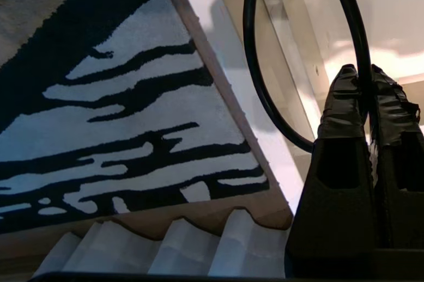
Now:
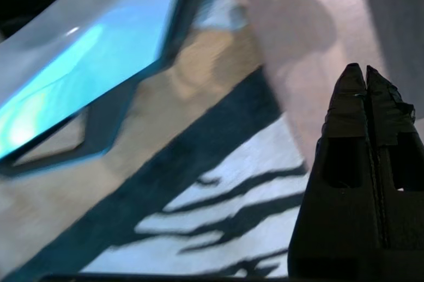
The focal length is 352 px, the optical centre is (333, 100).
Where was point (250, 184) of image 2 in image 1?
[143, 59]
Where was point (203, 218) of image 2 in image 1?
[104, 88]
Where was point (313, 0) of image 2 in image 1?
out of view
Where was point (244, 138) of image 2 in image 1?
[129, 10]
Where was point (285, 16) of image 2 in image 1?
out of view
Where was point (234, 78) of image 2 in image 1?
out of view
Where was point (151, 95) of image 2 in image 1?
out of view
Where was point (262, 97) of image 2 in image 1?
out of view
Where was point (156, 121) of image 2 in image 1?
out of view
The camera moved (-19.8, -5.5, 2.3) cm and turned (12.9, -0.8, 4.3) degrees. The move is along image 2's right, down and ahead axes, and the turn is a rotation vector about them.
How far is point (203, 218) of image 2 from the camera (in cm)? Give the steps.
Same point in image 1: (104, 88)
Lens distortion: small
Without the rotation = (104, 88) rotated by (-12.9, 0.8, -4.3) degrees = (108, 185)
Parallax in x = 108 − 203 = -95 px
Pixels from centre = 108 − 333 = -225 px
Depth = (focal length × move right − pixels from centre × move ahead) / parallax = (352 × (-19.8) − (-225) × 2.3) / (-95) = (-6969.6 − (-517.5)) / (-95) = -6452.1 / (-95) = 67.9 cm
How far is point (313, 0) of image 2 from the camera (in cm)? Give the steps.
Same point in image 1: out of view, so can't triangulate
Depth by eye ≈ 51.1 cm
